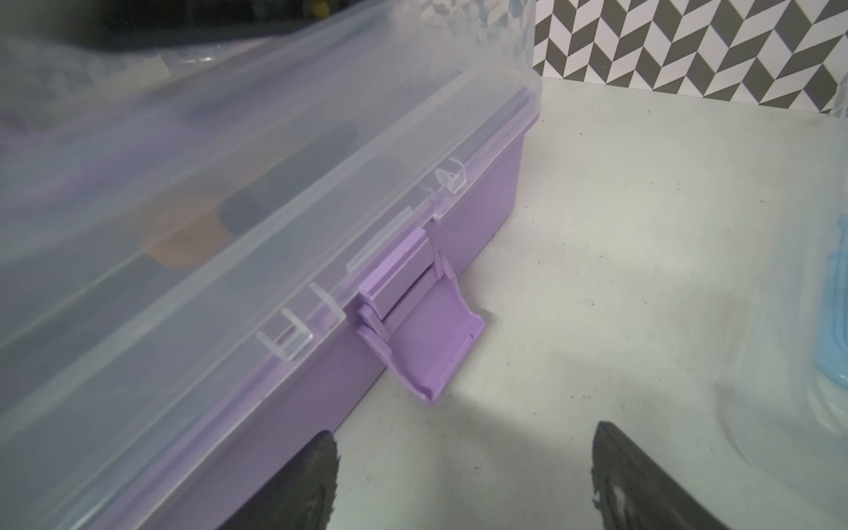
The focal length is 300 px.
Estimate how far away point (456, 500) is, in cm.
12.9
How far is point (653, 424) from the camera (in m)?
0.142
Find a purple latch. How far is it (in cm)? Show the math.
Location: (419, 328)
Opposite edges: (380, 358), (457, 283)
Span in the image = sqrt((457 - 380)**2 + (358 - 283)**2) = 107 px
Actual span ~ 5.0 cm
Depth = focal length * actual span / span in the image = 300 * 5.0 / 107 = 14.0 cm
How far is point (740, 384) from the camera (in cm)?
15.0
